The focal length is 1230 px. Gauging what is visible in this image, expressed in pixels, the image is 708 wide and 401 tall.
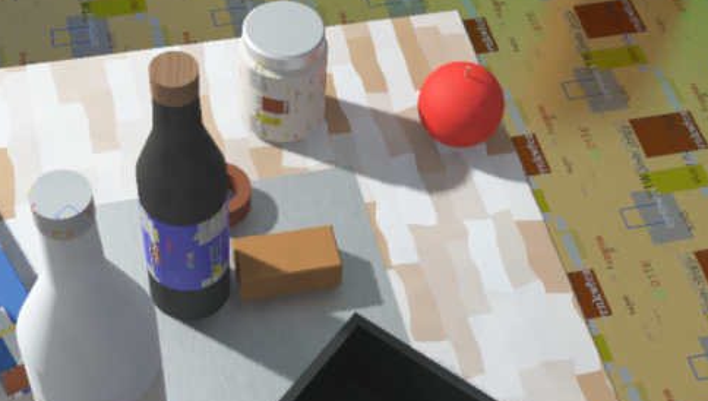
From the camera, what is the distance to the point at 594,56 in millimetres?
2446

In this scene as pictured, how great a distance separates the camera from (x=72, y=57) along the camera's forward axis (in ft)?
7.717

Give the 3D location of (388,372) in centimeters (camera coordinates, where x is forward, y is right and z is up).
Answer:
(83.0, 2.3, -11.7)

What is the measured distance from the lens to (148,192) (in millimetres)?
788

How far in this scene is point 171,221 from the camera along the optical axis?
800 mm

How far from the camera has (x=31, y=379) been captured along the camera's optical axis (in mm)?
674

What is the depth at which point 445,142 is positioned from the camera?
3.249 ft

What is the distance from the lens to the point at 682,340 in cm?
204.5

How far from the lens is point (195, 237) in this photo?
2.676 ft

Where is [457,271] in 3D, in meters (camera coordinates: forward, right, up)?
(0.937, 0.079, -0.054)
